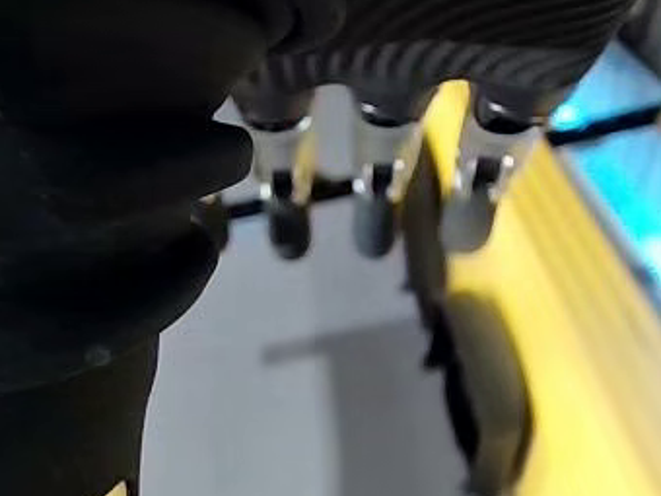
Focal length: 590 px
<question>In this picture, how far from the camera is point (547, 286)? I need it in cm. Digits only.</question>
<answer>37.8</answer>
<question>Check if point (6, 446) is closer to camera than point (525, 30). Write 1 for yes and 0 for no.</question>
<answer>1</answer>
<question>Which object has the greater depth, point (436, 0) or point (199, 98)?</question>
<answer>point (436, 0)</answer>
